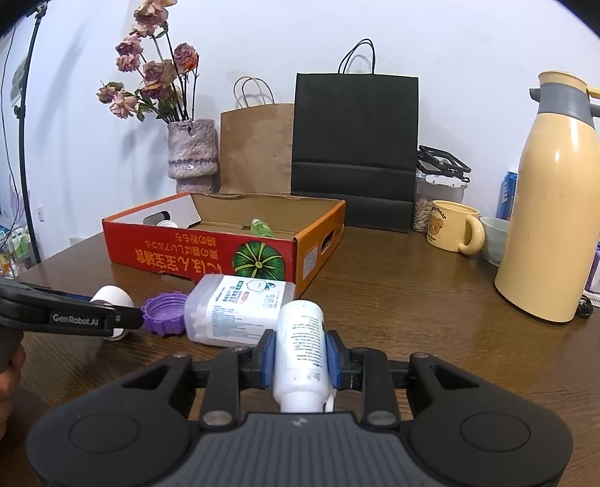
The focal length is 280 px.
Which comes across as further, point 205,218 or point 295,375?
point 205,218

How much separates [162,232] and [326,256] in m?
0.218

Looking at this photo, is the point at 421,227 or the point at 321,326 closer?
the point at 321,326

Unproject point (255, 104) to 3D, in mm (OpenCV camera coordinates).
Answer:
(-118, -427, 618)

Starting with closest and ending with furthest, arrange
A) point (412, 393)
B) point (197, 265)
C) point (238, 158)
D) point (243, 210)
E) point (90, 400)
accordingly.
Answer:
point (90, 400)
point (412, 393)
point (197, 265)
point (243, 210)
point (238, 158)

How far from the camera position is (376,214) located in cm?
54.1

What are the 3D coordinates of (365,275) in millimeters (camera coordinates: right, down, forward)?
(83, 6, 354)

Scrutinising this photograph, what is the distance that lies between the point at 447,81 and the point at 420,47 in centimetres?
10.6

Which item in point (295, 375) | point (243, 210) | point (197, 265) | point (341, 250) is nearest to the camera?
point (295, 375)

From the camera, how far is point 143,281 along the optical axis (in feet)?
1.057

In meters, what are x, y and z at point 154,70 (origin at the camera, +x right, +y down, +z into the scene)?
(-0.316, -0.433, 0.421)

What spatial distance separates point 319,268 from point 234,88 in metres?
0.575

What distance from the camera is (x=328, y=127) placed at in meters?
0.504

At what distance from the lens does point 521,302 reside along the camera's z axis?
263 mm

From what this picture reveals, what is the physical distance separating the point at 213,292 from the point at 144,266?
19.8 cm

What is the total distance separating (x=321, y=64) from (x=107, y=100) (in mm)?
605

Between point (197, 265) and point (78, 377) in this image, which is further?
point (197, 265)

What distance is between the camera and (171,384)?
67 mm

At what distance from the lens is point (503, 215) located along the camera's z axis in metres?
0.533

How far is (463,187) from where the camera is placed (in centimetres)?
47.8

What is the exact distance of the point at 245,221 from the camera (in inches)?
20.62

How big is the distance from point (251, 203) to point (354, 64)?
42.3cm

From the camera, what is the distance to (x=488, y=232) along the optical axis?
38.1 centimetres
